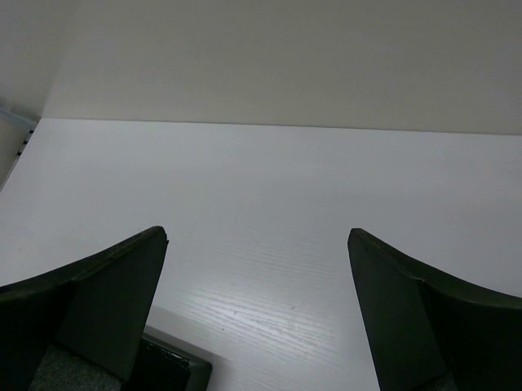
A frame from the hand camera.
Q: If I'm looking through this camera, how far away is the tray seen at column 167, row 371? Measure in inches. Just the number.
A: 13.6
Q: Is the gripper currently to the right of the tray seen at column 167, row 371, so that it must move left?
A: Yes
